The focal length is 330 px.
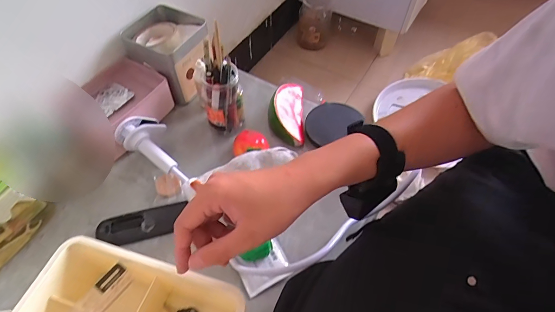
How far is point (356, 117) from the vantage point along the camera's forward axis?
0.64 meters

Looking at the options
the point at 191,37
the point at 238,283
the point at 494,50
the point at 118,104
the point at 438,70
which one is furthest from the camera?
the point at 438,70

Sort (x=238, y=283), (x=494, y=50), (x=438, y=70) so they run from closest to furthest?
(x=494, y=50), (x=238, y=283), (x=438, y=70)

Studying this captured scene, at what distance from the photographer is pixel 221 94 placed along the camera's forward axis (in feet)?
1.78

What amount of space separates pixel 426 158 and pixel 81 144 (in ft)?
1.71

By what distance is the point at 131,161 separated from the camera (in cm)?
59.1

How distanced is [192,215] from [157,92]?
15.03 inches

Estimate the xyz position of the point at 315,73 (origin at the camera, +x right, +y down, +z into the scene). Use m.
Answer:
(0.122, -0.269, 1.087)

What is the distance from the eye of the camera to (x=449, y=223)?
37.1 centimetres

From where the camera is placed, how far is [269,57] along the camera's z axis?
1196 millimetres

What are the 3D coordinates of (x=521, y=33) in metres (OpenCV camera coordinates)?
(0.220, -0.111, 0.301)

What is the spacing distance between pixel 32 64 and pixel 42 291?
1.675 feet

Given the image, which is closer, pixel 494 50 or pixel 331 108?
pixel 494 50

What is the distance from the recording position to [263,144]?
1.850ft

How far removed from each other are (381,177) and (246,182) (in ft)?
0.51

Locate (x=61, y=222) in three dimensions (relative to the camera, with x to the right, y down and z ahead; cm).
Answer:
(-33.8, 10.5, 52.2)

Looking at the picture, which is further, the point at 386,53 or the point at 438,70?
the point at 386,53

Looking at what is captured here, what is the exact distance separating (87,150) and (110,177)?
0.186ft

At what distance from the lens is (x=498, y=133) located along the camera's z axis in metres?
0.31

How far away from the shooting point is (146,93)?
2.070ft

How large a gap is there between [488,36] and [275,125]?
780mm

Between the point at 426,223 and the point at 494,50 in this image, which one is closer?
the point at 494,50

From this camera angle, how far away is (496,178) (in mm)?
400
